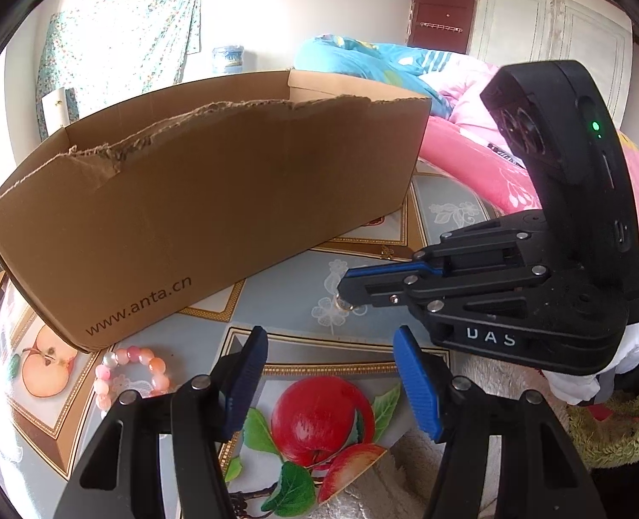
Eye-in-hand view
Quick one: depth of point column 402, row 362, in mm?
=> 92 millimetres
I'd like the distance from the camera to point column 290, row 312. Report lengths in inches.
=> 5.7 inches
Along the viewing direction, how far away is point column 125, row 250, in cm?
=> 9.4 centimetres
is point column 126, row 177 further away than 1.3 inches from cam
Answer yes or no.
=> yes
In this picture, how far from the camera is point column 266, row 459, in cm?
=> 8.7 centimetres
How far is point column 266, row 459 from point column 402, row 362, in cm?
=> 7.2 centimetres
